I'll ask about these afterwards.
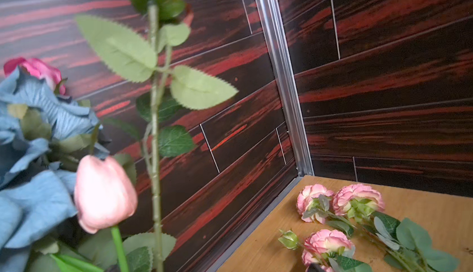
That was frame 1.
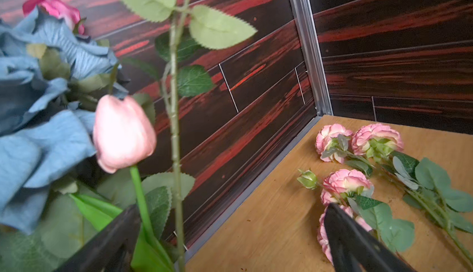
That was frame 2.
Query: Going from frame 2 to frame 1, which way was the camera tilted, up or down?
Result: up
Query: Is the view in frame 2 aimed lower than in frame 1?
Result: yes
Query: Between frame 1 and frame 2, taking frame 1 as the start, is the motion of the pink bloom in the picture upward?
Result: yes
